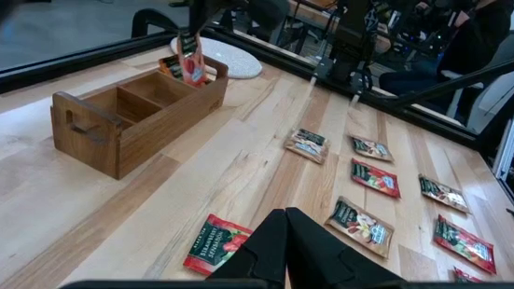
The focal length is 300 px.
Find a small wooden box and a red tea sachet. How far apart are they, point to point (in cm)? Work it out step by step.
Small wooden box: at (118, 124), depth ≈ 26.5 cm
Red tea sachet: at (368, 175), depth ≈ 44.6 cm
Gap across the image ≈ 28.9 cm
Depth gap = 44.6 - 26.5 = 18.1 cm
Distance = √(gap across the image² + depth gap²) = √(28.9² + 18.1²) = 34.1 cm
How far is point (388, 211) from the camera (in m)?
0.395
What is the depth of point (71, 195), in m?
0.268
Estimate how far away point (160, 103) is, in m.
0.417
